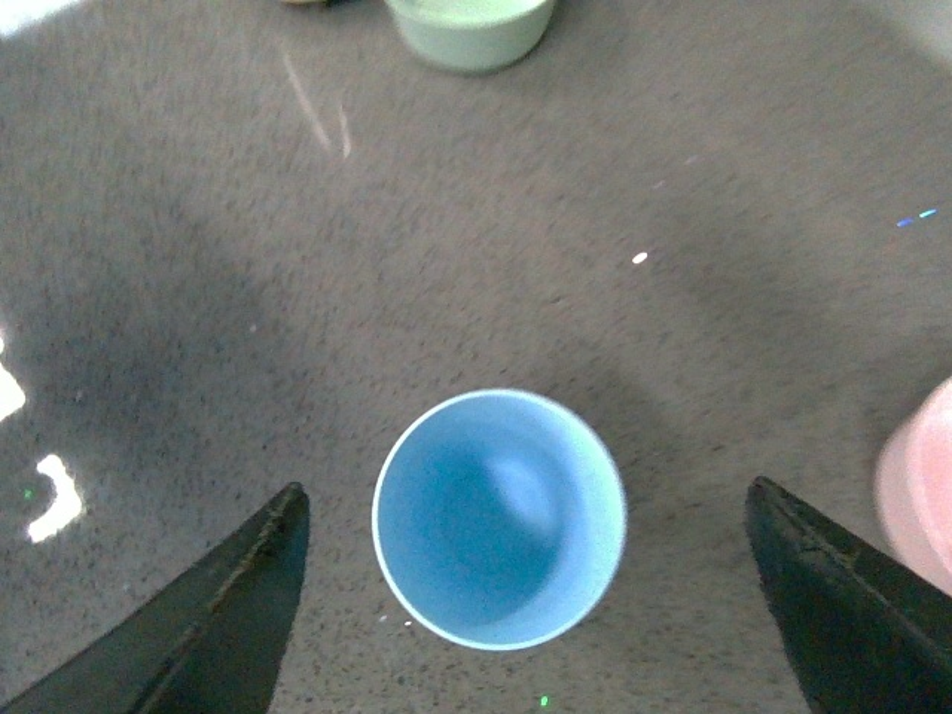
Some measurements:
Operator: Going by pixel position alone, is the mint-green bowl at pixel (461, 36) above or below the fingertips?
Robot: above
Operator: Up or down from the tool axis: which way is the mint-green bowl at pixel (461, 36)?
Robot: up
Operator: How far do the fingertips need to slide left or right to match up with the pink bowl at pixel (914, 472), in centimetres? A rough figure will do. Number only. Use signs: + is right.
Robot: 17
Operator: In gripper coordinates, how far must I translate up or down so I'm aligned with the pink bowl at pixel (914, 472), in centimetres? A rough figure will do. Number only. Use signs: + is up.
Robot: -9
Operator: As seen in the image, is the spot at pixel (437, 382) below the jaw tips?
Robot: no
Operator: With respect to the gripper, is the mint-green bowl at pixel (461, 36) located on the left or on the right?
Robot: left
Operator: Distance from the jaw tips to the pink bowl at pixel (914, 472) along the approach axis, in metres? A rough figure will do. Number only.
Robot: 0.11
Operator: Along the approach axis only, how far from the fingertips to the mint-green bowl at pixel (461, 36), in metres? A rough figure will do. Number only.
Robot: 0.33
